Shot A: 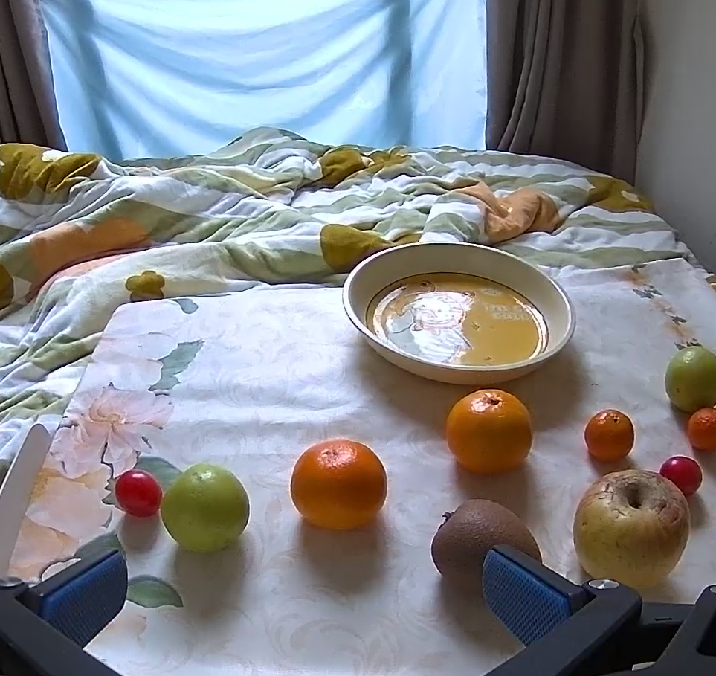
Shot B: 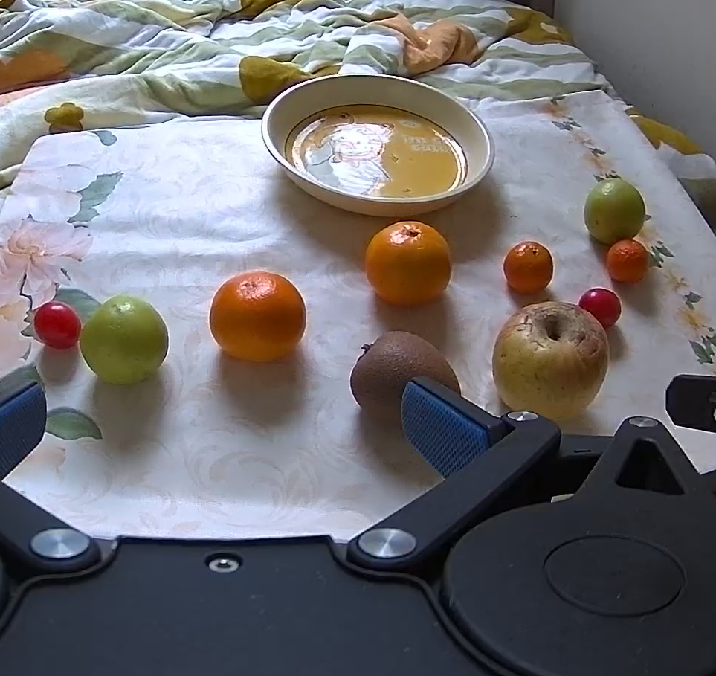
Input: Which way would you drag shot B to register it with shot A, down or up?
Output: down
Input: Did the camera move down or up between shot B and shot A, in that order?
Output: up
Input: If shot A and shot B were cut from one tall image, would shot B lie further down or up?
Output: down
